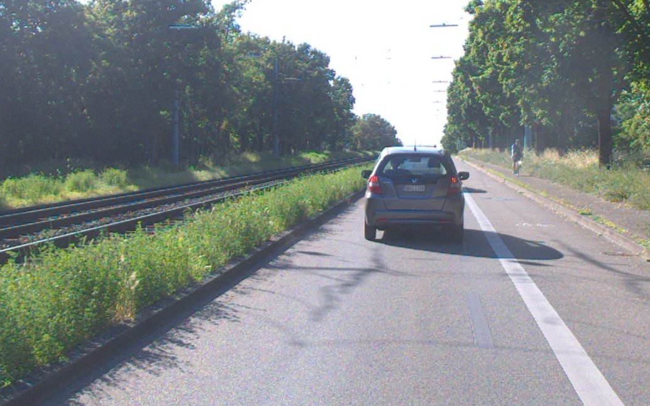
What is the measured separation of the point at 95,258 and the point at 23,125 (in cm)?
5367

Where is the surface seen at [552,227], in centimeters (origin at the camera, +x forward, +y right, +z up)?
(1968, 450, -48)

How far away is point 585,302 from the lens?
10098mm

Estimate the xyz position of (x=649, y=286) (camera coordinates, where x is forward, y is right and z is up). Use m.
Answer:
(11.38, 3.73, -0.92)

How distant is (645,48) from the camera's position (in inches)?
948

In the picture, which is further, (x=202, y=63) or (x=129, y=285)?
(x=202, y=63)

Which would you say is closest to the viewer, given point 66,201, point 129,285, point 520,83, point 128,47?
point 129,285

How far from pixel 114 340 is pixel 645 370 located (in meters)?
3.82

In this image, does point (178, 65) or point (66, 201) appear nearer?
point (66, 201)

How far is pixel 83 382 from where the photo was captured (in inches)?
265

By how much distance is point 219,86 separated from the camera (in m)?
66.1

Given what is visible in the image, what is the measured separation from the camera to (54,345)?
6757 millimetres

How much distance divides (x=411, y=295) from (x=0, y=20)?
150 ft

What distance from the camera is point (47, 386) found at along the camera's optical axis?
6.23 metres

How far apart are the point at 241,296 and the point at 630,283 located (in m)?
4.53

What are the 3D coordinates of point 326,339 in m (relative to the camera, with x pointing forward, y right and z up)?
(8.22, 0.01, -1.04)

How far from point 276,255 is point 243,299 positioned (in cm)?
402

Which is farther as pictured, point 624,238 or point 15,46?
point 15,46

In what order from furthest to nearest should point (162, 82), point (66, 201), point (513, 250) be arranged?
1. point (162, 82)
2. point (66, 201)
3. point (513, 250)

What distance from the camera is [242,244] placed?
1314 centimetres

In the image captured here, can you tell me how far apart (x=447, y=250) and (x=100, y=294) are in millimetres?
7937

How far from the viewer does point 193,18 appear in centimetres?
6669

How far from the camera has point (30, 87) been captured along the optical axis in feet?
178
